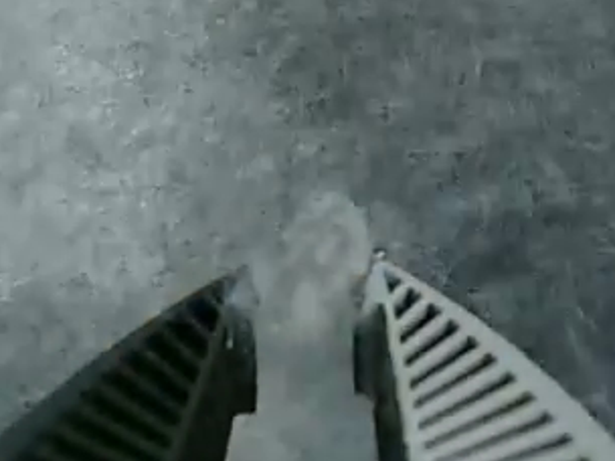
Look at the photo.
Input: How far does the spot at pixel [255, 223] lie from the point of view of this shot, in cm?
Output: 22.4 cm
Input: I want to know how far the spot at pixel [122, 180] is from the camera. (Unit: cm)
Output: 23.0 cm
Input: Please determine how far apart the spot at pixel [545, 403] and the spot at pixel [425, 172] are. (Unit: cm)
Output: 12.7 cm
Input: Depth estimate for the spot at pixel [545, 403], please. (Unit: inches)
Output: 4.0 in
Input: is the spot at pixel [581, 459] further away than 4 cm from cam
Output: yes
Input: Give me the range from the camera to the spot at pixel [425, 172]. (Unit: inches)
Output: 8.8 in
